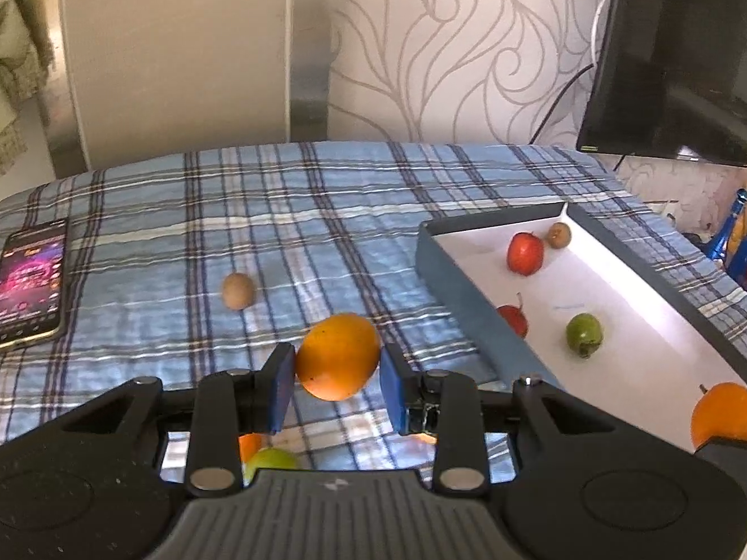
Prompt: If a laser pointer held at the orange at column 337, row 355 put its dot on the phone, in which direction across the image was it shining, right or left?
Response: left

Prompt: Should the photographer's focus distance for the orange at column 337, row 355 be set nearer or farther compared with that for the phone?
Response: nearer

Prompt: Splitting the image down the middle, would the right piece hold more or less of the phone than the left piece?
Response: less

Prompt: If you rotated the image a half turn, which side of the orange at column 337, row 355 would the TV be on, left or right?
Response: left

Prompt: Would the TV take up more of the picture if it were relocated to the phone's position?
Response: yes

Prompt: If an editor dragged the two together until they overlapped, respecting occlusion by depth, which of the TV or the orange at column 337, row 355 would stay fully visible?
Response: the orange

